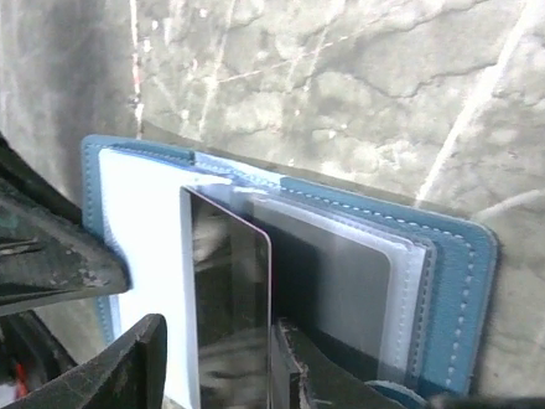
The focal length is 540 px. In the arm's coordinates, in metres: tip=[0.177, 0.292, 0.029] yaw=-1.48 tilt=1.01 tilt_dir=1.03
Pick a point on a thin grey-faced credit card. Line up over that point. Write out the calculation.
Thin grey-faced credit card: pixel (231, 243)
Spot straight below the gripper: (249, 319)
Error right in the picture ~ -0.008 m
Error up in the picture ~ 0.021 m
Picture right, in the arm's axes = (cos(yaw), sin(yaw)) = (cos(-1.48), sin(-1.48)) = (0.091, -0.996)
Picture up, in the arm's axes = (-sin(yaw), cos(yaw)) = (0.996, 0.091)
Move = error right * picture right + error up * picture up = -0.008 * (0.091, -0.996) + 0.021 * (0.996, 0.091) = (0.020, 0.010) m
Target = tip + move = (0.177, 0.292) + (0.020, 0.010) = (0.197, 0.302) m
Distance to move = sqrt(0.020**2 + 0.010**2) = 0.022 m
Lined up already (within 0.02 m)? 0.022 >= 0.02, so no
